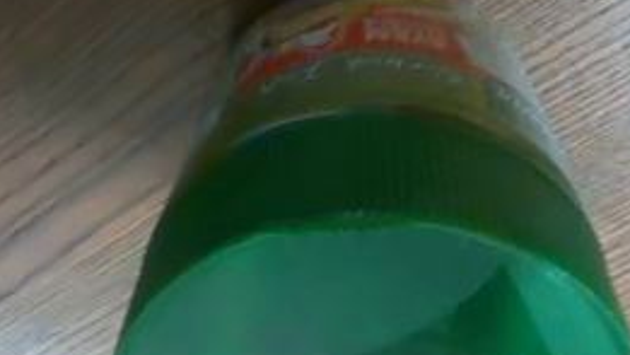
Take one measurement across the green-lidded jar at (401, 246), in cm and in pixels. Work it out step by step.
Physical size ≈ 5.4 cm
Opposite edges: (148, 246), (599, 246)
Apparent size = 599 − 148 = 451 px
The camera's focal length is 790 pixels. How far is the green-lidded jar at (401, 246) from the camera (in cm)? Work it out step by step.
Distance = focal length × physical size / apparent size = 790 × 5.4 / 451 = 9.5 cm
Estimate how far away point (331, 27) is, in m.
0.124
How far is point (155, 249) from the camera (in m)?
0.095
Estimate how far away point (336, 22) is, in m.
0.126
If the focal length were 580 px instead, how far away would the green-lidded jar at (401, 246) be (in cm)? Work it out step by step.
Distance = focal length × physical size / apparent size = 580 × 5.4 / 451 = 6.9 cm
